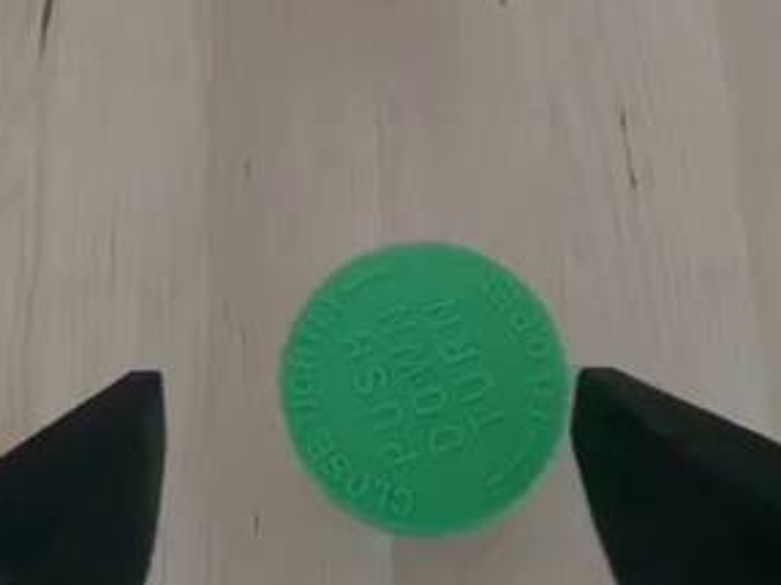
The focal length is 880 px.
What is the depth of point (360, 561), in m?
0.215
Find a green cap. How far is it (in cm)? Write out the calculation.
Pixel: (423, 387)
Endpoints: (373, 250), (476, 525)
Size in the image = √((476 - 373)² + (525 - 250)²) = 294 px
Actual size ≈ 4.3 cm
Distance = focal length × actual size / size in the image = 880 × 4.3 / 294 = 12.9 cm
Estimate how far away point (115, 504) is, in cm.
8.1
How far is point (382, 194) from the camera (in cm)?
23.6
